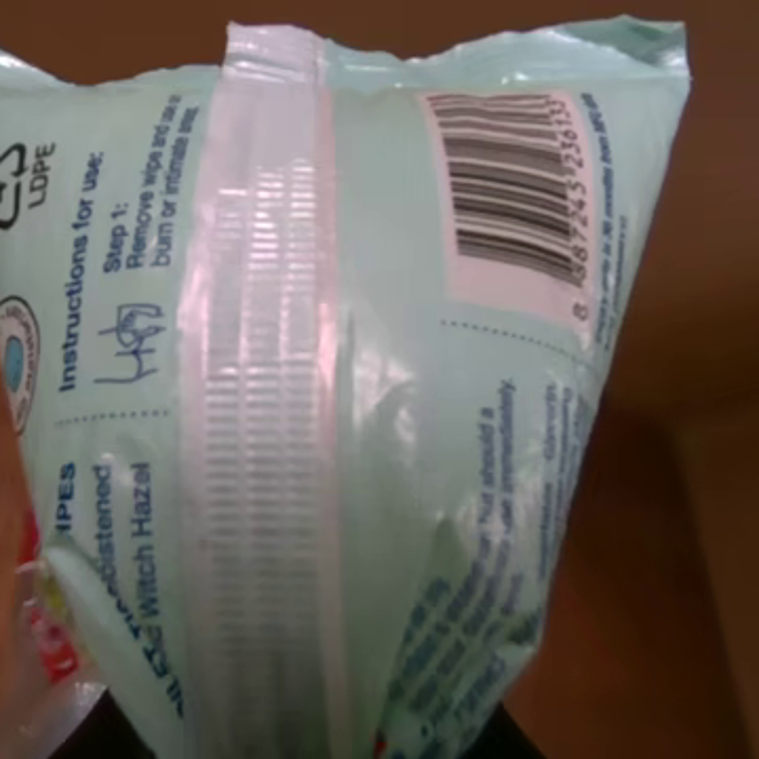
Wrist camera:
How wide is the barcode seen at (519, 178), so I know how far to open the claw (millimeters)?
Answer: 15 mm.
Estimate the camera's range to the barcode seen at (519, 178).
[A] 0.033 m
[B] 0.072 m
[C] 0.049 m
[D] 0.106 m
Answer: [B] 0.072 m
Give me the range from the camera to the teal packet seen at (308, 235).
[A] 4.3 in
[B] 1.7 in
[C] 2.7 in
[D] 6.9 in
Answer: [C] 2.7 in
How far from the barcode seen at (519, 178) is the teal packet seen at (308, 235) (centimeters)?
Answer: 2.3 cm.
